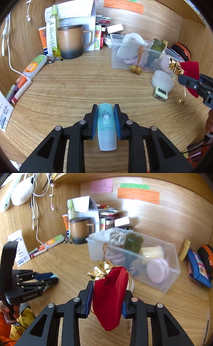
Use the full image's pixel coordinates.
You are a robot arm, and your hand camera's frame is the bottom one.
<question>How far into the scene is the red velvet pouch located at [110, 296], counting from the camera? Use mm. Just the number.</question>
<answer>91</answer>
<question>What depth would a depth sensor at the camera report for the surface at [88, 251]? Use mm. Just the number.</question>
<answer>328</answer>
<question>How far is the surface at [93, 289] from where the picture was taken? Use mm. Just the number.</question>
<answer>103</answer>
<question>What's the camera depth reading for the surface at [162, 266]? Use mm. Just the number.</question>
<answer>146</answer>
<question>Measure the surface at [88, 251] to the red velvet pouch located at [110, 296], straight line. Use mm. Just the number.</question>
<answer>259</answer>
